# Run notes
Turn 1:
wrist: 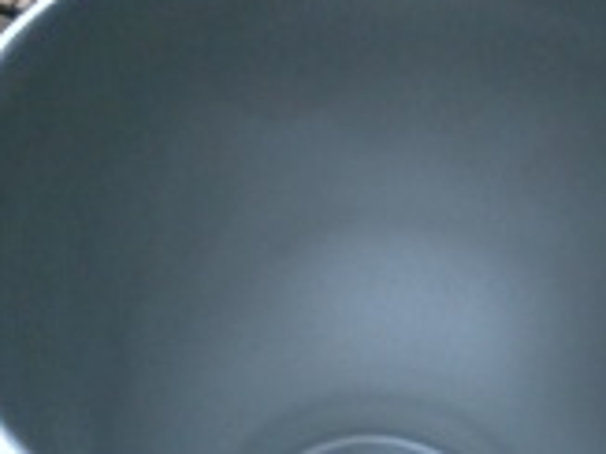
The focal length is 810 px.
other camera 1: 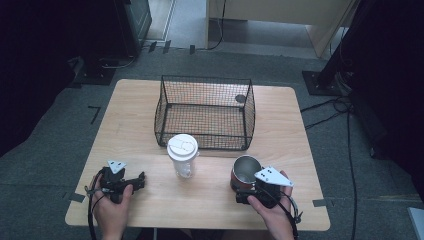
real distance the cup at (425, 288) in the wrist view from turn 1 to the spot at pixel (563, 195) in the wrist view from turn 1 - 0.03 m
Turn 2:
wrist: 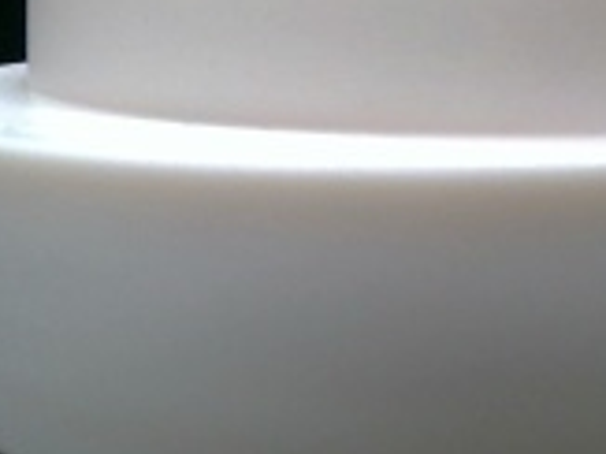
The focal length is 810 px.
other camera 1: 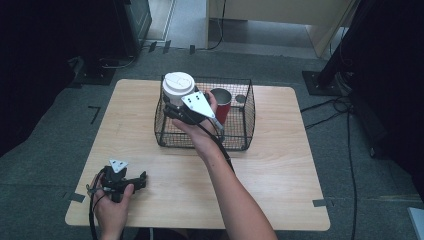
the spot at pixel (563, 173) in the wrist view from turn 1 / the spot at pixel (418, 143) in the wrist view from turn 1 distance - 0.02 m
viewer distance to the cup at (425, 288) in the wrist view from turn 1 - 0.12 m
